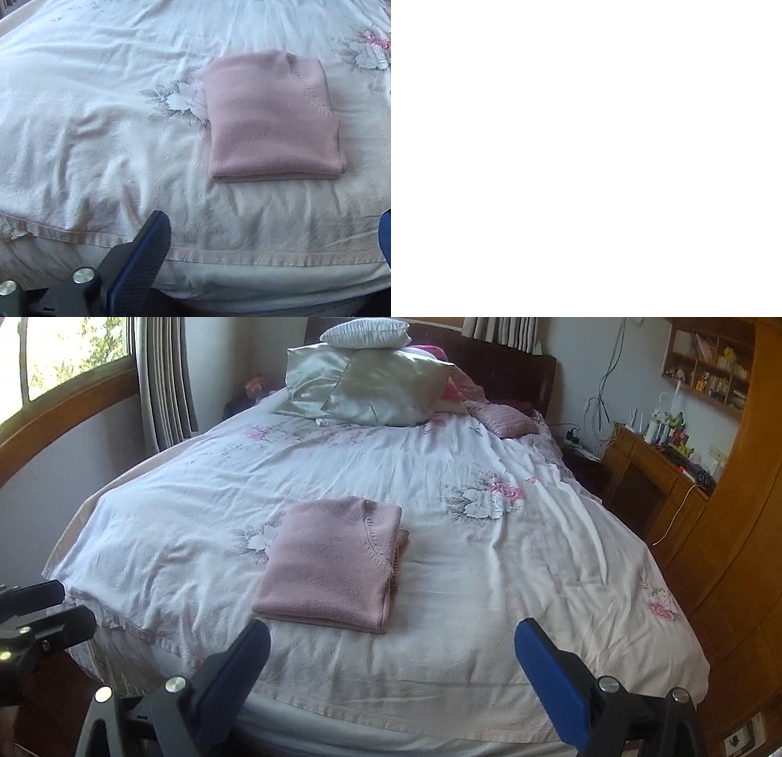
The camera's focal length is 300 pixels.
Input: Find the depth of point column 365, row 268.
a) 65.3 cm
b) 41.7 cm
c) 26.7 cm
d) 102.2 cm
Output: b
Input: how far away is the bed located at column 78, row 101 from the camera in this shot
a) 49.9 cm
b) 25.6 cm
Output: a
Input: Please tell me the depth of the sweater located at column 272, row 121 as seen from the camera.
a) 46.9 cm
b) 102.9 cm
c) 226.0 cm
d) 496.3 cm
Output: a
